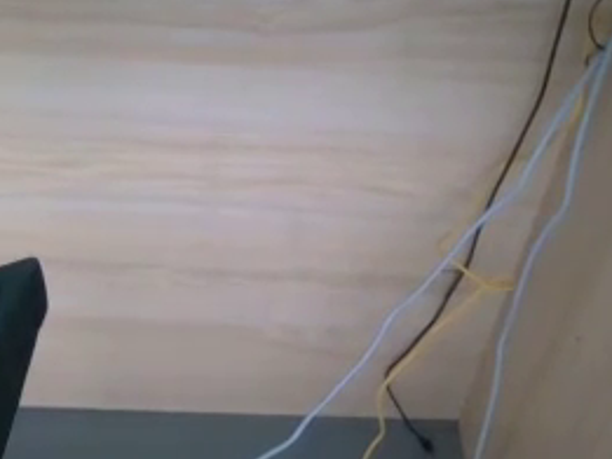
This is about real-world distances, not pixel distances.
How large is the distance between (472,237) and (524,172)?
116 millimetres

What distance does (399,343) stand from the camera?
118.2cm

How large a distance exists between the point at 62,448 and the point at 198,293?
0.350 metres

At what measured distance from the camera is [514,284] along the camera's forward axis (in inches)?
43.06

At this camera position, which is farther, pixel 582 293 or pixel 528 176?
pixel 528 176

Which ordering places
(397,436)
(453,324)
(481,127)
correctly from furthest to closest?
(397,436) > (453,324) > (481,127)

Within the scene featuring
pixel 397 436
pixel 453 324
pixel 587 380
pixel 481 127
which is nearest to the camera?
pixel 587 380

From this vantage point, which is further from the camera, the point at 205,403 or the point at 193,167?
the point at 205,403

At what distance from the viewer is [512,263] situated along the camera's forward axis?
108.0 cm

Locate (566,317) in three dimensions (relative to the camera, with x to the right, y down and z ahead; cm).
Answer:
(30.1, 10.4, 91.9)

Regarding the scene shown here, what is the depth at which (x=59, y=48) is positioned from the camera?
87.8 centimetres

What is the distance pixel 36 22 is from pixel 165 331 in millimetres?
483

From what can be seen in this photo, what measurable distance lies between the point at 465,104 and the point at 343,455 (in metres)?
0.598

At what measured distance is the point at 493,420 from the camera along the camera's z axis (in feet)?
3.736

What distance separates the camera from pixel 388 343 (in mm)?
1181

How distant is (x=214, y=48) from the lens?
884 millimetres

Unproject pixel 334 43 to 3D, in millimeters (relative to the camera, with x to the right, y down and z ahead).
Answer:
(29, -199, 887)

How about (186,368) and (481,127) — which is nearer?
(481,127)

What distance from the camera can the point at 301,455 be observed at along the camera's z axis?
122.9 cm

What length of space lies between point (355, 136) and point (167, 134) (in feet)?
0.730

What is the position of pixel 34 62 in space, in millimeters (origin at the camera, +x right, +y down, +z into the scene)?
(-300, -181, 887)

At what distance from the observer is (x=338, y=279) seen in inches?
43.51

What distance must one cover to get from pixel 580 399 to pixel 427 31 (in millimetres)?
437
